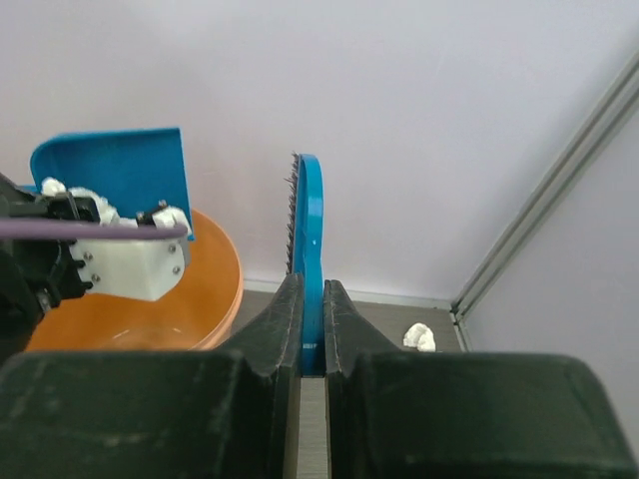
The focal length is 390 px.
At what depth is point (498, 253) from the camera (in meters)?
0.686

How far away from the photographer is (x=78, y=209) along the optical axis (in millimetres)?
257

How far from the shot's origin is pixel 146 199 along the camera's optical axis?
0.355 meters

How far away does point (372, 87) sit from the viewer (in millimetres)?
499

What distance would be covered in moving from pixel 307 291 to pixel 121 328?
0.545 meters

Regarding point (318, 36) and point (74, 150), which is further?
point (318, 36)

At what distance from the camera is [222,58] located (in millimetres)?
467

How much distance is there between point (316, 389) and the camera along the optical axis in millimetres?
598

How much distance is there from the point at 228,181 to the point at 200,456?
573 millimetres

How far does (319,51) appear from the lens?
467mm

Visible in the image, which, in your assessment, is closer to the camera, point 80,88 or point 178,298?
point 80,88

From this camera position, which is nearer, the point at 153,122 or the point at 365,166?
the point at 153,122

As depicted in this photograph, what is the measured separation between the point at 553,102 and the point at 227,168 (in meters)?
0.459

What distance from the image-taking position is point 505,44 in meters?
0.470

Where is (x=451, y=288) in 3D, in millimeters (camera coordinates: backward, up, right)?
(-773, -99, 259)

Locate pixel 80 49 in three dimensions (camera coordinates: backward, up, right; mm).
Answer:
(-454, 223, -283)

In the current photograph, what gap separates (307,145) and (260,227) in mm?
168
